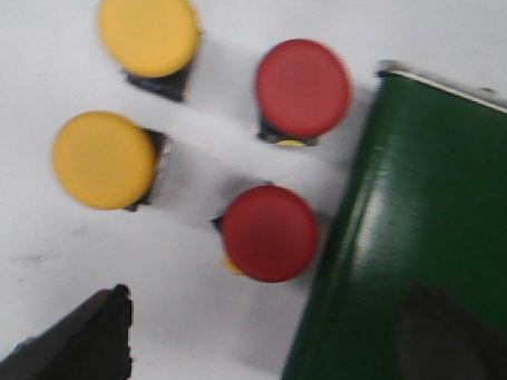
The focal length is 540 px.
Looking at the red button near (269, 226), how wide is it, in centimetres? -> about 3.8 centimetres
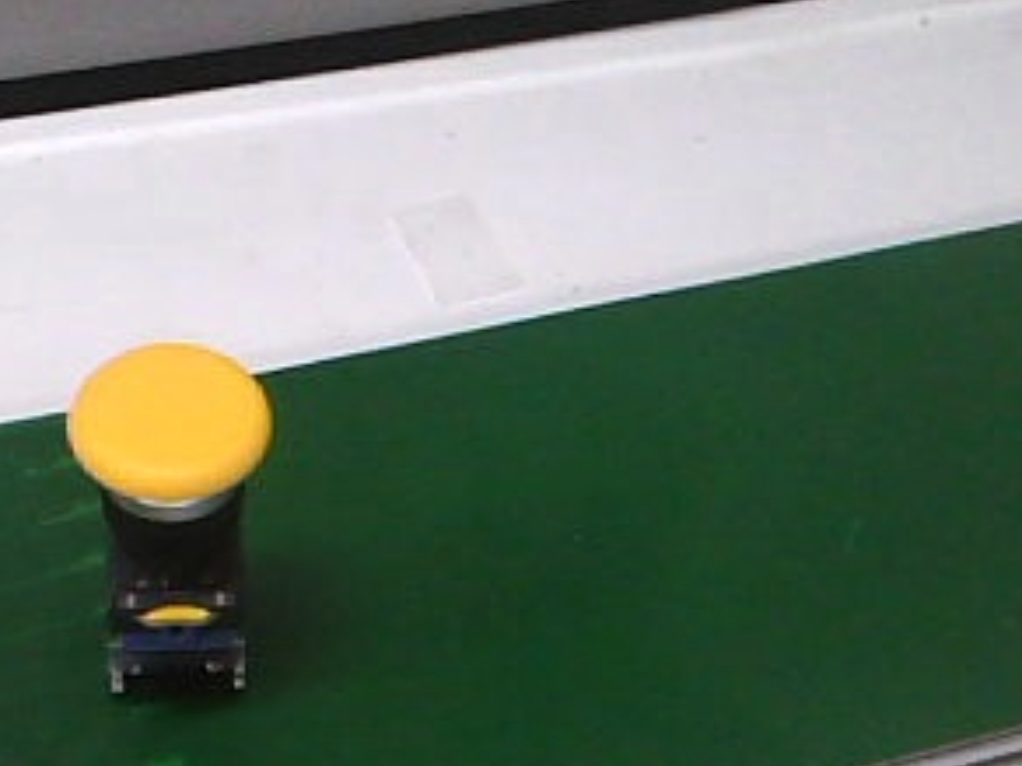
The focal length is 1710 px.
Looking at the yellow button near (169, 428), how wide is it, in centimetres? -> about 3.7 centimetres
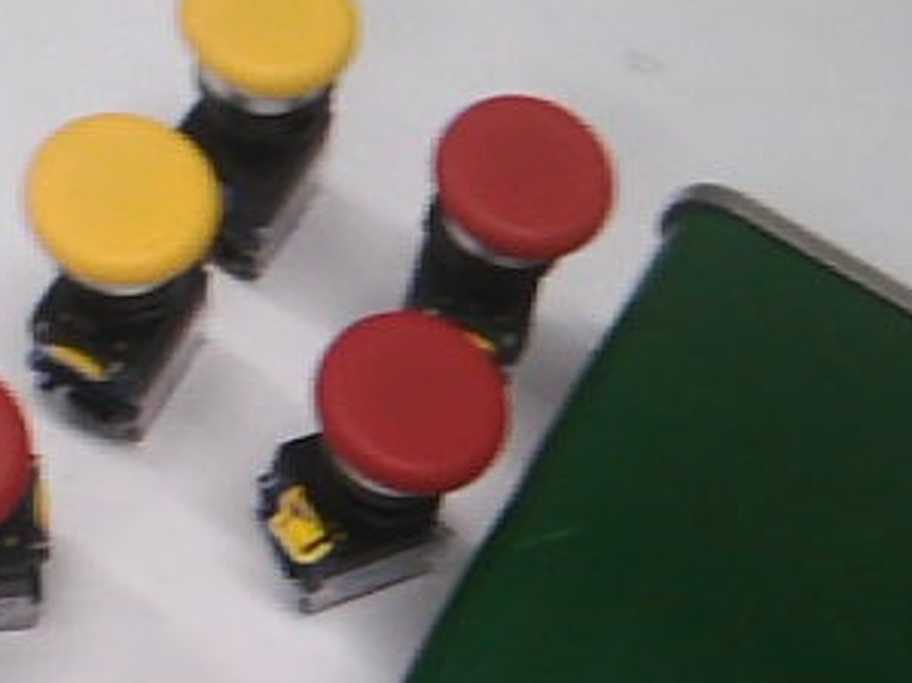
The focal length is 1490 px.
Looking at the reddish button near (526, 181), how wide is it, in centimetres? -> about 3.7 centimetres
